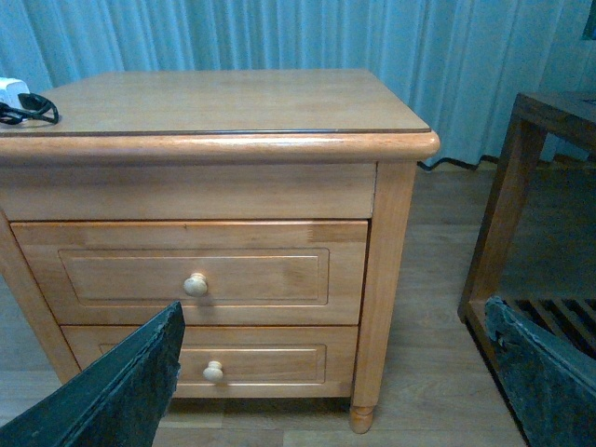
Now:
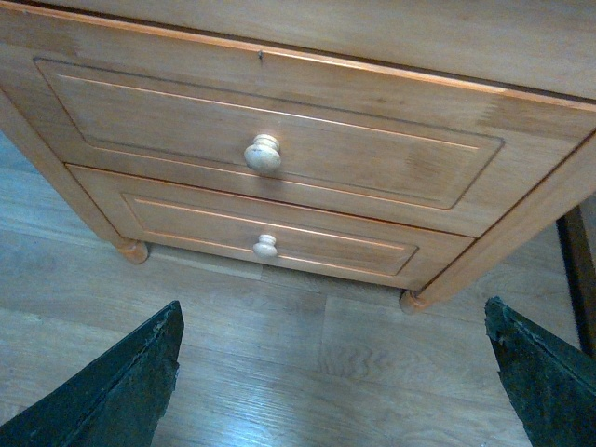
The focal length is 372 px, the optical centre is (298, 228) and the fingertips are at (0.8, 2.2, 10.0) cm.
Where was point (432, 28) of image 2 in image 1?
[262, 199]
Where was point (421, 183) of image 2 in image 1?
[299, 288]
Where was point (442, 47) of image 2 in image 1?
[271, 207]
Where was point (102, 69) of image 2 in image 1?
[98, 249]
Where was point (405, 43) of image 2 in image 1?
[253, 208]
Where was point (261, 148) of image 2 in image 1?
[193, 279]
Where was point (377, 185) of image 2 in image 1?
[274, 296]
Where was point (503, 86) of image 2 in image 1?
[310, 220]
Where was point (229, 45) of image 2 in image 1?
[168, 224]
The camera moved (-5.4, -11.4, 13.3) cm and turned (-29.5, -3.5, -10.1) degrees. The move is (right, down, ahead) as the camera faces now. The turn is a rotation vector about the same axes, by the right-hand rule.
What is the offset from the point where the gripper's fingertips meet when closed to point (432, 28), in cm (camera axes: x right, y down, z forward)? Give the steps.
Same point in image 1: (262, 199)
Lens distortion: small
Without the rotation = (262, 199) rotated by (29.5, 3.5, 10.1) degrees = (307, -26)
Disparity in x = 307 − 432 = -125 px
Pixels from centre = 307 − 298 = 9 px
Depth = (focal length × move right − pixels from centre × move ahead) / disparity = (372 × (-5.4) − 9 × 13.3) / (-125) = (-2008.8 − 119.7) / (-125) = -2128.5 / (-125) = 17.0 cm
Right of the camera = (x − centre x) × depth / focal length = (432 − 298) × 17.0 / 372 = 6.1 cm
Down from the camera = (y − centre y) × depth / focal length = (28 − 228) × 17.0 / 372 = -9.1 cm
Offset = (right, down, depth) − fingertips = (6.1, -9.1, 17.0) − (0.8, 2.2, 10.0) = (5.3, -11.3, 7.0) cm
Between the fingers? no
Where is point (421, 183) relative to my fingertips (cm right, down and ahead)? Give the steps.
Same point in image 1: (299, 288)
Lens distortion: small
Without the rotation = (299, 288) rotated by (29.5, 3.5, 10.1) degrees = (330, 92)
Disparity in x = 330 − 421 = -91 px
Pixels from centre = 330 − 298 = 32 px
Depth = (focal length × move right − pixels from centre × move ahead) / disparity = (372 × (-5.4) − 32 × 13.3) / (-91) = (-2008.8 − 425.6) / (-91) = -2434.4 / (-91) = 26.8 cm
Right of the camera = (x − centre x) × depth / focal length = (421 − 298) × 26.8 / 372 = 8.9 cm
Down from the camera = (y − centre y) × depth / focal length = (183 − 228) × 26.8 / 372 = -3.2 cm
Offset = (right, down, depth) − fingertips = (8.9, -3.2, 26.8) − (0.8, 2.2, 10.0) = (8.1, -5.4, 16.8) cm
Between the fingers? no
